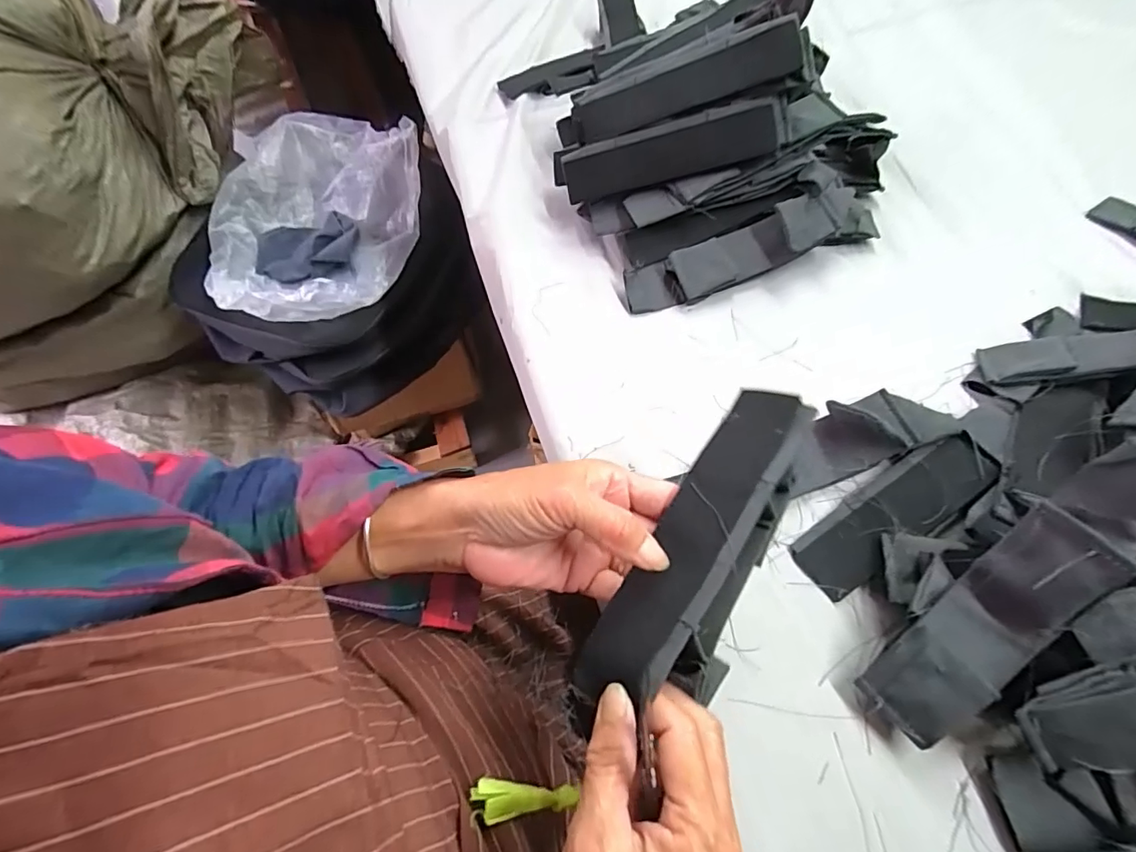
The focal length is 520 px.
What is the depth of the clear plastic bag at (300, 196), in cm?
86.5
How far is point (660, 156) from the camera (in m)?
0.46
